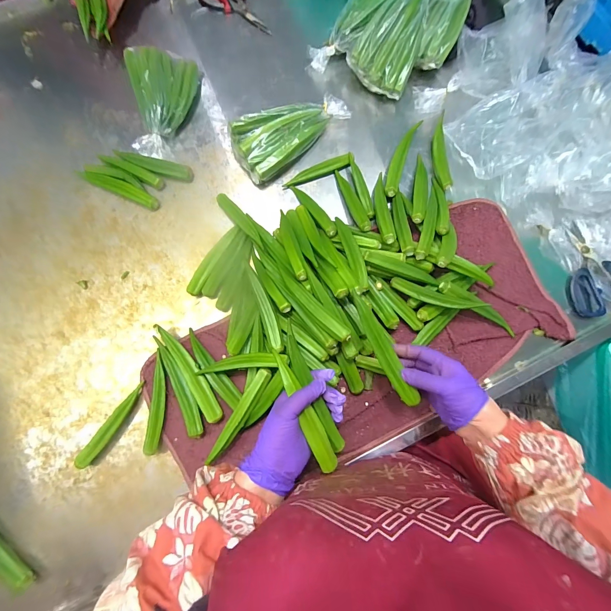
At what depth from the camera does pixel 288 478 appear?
1.061ft

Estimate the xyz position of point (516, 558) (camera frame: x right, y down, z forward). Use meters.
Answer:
(0.128, 0.153, 0.182)

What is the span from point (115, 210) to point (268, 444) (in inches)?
18.85

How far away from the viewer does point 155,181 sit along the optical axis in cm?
52.4

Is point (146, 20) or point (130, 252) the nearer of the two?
point (130, 252)

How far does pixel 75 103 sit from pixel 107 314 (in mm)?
421

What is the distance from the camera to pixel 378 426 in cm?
45.1

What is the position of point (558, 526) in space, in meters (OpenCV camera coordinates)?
(0.231, 0.202, 0.275)

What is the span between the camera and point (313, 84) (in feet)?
1.972

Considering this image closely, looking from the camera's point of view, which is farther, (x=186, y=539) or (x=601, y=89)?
(x=601, y=89)

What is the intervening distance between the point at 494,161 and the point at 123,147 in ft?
2.169

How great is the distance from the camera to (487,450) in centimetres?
32.0

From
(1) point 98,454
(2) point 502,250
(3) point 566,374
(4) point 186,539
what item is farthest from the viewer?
(3) point 566,374

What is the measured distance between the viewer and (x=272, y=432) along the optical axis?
0.327 metres

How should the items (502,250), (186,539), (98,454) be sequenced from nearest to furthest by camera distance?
(186,539), (98,454), (502,250)

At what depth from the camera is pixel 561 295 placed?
0.501 meters

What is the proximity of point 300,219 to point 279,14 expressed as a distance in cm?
48.4

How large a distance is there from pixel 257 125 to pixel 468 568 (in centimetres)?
59.5

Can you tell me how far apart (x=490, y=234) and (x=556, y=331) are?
0.602 ft

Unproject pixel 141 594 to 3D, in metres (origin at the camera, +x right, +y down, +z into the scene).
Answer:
(-0.138, 0.243, 0.253)

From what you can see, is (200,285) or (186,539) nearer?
(186,539)

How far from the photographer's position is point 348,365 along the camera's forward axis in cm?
44.7

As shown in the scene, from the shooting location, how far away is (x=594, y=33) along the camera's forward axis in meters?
0.541
